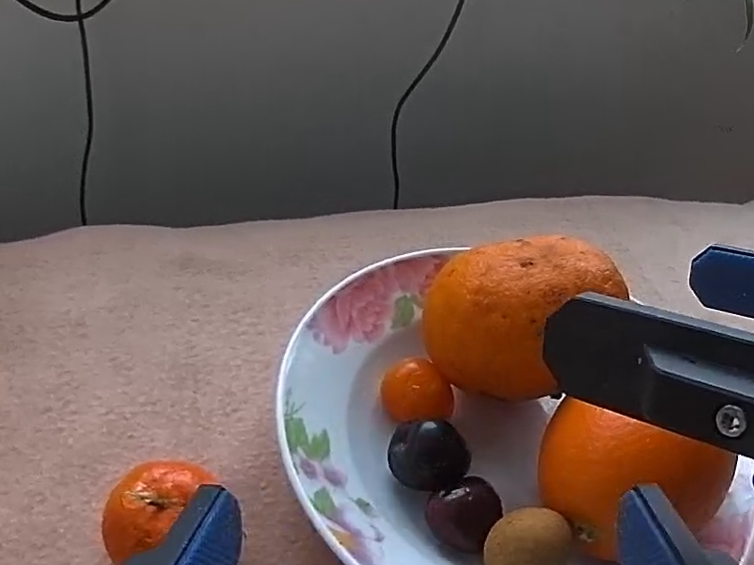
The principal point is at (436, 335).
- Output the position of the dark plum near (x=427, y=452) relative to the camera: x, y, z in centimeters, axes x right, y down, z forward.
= (-0.1, 3.9, 19.2)
